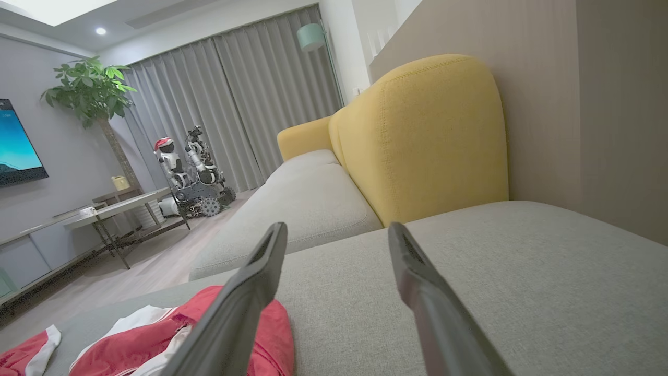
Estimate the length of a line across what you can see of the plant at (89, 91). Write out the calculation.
Physical size ~ 63.9 cm
Endpoints: (77, 117), (102, 64)
Apparent size = sqrt((102 - 77)**2 + (117 - 64)**2) = 59 px
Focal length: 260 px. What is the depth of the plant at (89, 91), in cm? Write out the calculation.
Distance = focal length * physical size / apparent size = 260 * 63.9 / 59 = 281.6 cm
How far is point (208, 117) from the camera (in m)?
3.510
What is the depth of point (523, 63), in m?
0.506
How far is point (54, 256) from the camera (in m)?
1.849
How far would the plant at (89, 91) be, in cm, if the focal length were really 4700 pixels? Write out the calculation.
Distance = focal length * physical size / apparent size = 4700 * 63.9 / 59 = 5090.3 cm
